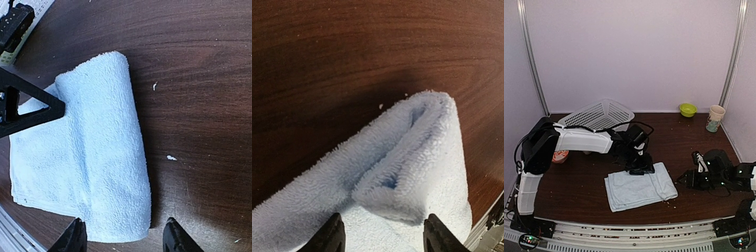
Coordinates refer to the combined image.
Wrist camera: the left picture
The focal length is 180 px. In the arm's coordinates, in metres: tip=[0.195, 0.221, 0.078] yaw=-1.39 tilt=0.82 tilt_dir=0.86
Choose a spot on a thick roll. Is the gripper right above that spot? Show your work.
Thick roll: at (107, 135)
Where the gripper would land: (168, 203)
Offset right in the picture ≈ -0.041 m
Offset up in the picture ≈ 0.061 m
Picture right, in the arm's axes = (cos(yaw), sin(yaw)) = (cos(-1.39), sin(-1.39)) = (0.180, -0.984)
Picture up, in the arm's axes = (-sin(yaw), cos(yaw)) = (0.984, 0.180)
Move = offset right × picture right + offset up × picture up = -0.041 × (0.180, -0.984) + 0.061 × (0.984, 0.180) = (0.053, 0.051) m
Goal = tip + move = (0.195, 0.221) + (0.053, 0.051) = (0.248, 0.272) m
Distance to move = √(0.053² + 0.051²) = 0.074 m
Lined up (within 0.02 m)? 0.074 ≥ 0.02, so no
